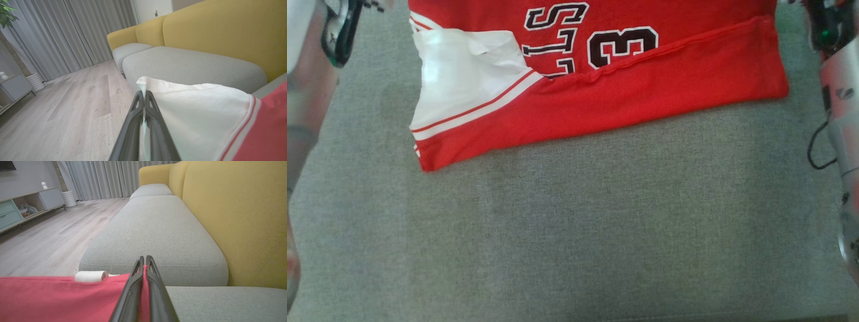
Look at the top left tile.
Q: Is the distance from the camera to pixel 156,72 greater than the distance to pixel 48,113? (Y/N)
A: N
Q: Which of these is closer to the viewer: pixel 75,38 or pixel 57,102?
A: Pixel 57,102
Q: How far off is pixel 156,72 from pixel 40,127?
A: Roughly 1.33 meters
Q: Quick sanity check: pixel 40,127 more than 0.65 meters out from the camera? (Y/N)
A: Y
